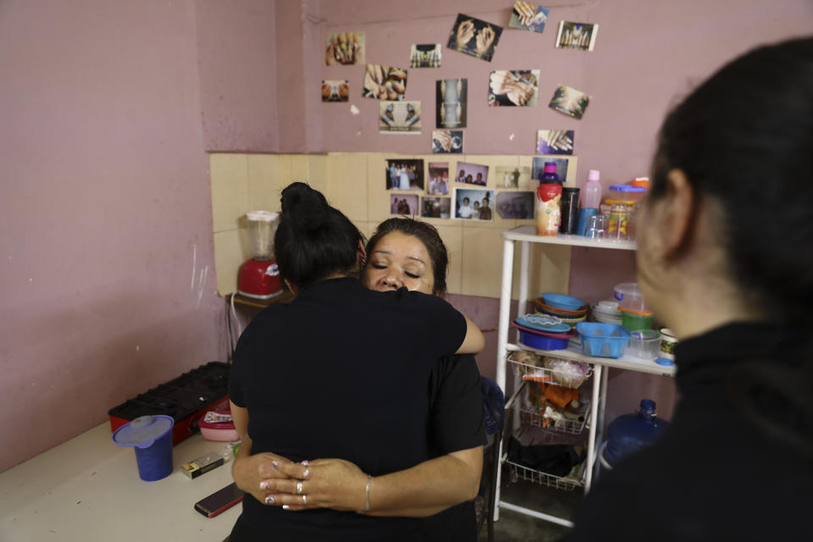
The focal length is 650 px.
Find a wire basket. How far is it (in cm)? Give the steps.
Location: (545, 373)
Edges: (507, 360), (586, 380)
Size in the image = √((586 - 507)² + (380 - 360)²) = 81 px
Actual size ≈ 28.9 cm
Depth = focal length × actual size / size in the image = 650 × 28.9 / 81 = 231.9 cm
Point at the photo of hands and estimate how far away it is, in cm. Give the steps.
Location: (474, 37)
Edges: (451, 30), (496, 43)
Size in the image = √((496 - 451)² + (43 - 30)²) = 47 px
Actual size ≈ 17.8 cm
Depth = focal length × actual size / size in the image = 650 × 17.8 / 47 = 246.2 cm
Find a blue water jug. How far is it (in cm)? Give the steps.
Location: (633, 432)
Edges: (605, 456), (655, 412)
Size in the image = √((655 - 605)² + (456 - 412)²) = 67 px
Actual size ≈ 23.8 cm
Depth = focal length × actual size / size in the image = 650 × 23.8 / 67 = 230.9 cm
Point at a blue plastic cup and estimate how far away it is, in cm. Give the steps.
Location: (149, 445)
Edges: (139, 417), (160, 478)
Size in the image = √((160 - 139)² + (478 - 417)²) = 65 px
Actual size ≈ 17.4 cm
Depth = focal length × actual size / size in the image = 650 × 17.4 / 65 = 174.0 cm
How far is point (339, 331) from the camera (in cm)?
131.6
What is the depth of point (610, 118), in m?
2.379
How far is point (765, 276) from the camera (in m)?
0.862
